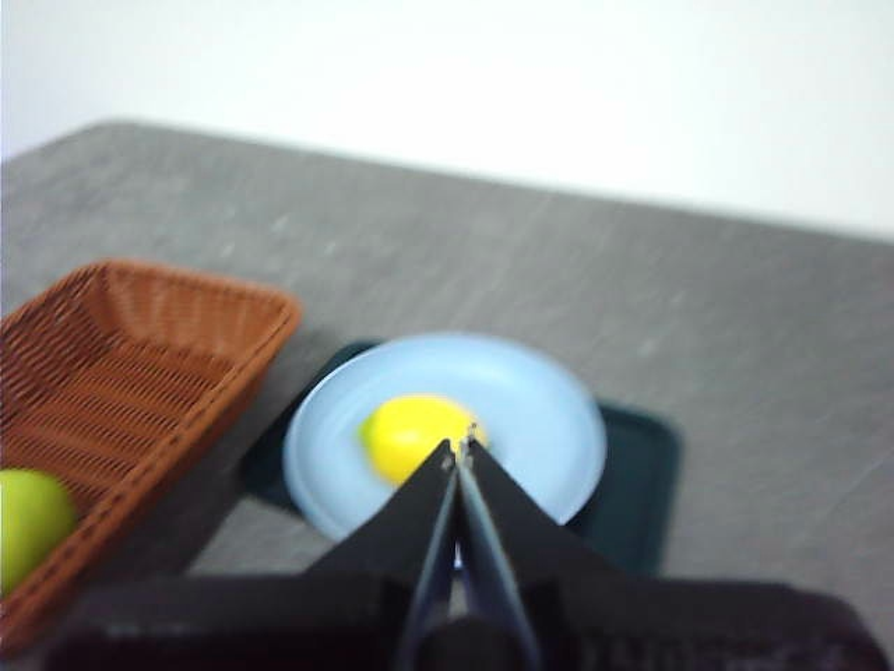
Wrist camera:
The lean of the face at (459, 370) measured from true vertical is 63°.
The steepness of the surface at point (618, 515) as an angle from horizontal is 1°.
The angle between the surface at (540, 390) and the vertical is 54°.
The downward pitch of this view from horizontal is 38°.
